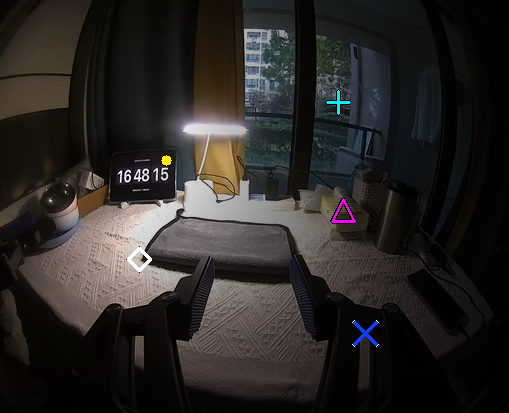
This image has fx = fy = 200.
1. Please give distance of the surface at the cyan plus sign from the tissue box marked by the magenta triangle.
272.4 centimeters
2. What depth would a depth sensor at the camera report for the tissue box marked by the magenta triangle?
43.0 centimeters
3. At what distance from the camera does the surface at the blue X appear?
6.1 centimeters
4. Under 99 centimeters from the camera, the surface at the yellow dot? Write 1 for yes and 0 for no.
1
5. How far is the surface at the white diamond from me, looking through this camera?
34.7 centimeters
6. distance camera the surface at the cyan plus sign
239.4 centimeters
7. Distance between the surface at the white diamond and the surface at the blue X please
40.4 centimeters
